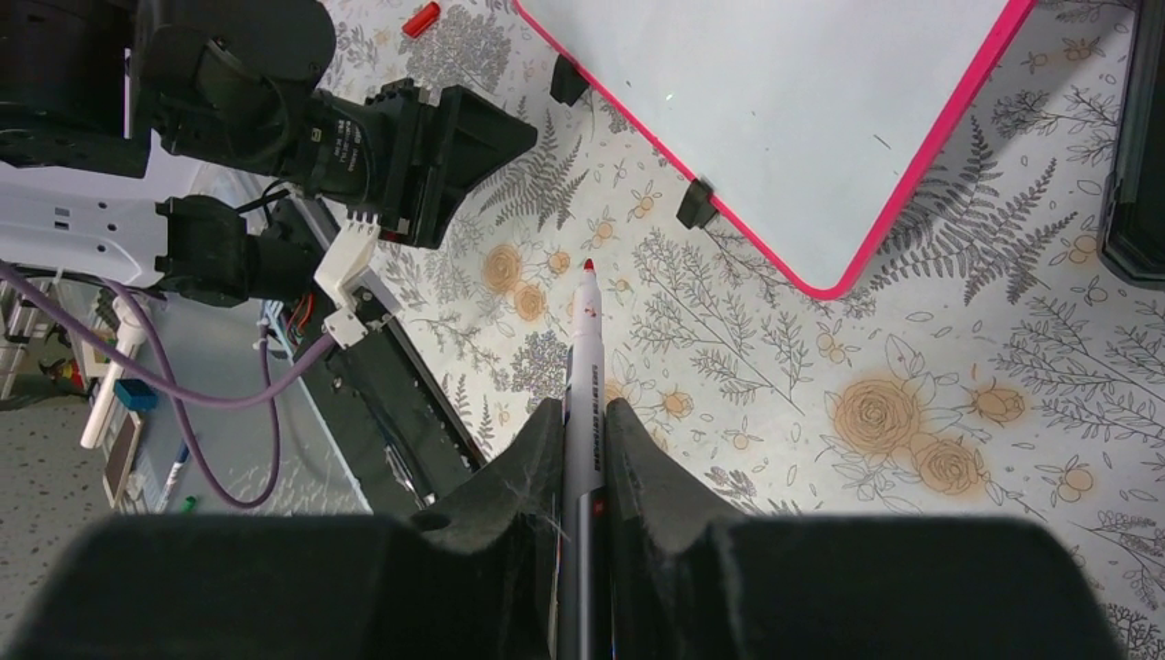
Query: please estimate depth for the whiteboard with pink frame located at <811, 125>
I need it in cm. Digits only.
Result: 26.0
